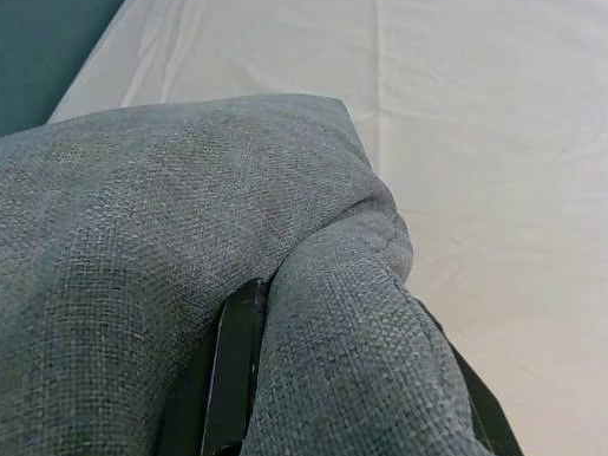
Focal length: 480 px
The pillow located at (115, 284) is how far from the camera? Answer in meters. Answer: Approx. 0.073 m
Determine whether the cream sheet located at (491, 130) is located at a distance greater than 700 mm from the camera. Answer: No
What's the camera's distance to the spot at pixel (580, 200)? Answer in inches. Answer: Approx. 14.3 in
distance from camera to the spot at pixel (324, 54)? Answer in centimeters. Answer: Approx. 51.9 cm
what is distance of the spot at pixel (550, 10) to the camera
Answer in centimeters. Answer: Approx. 52.3 cm
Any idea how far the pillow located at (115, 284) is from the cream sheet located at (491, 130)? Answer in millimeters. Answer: Approx. 404 mm
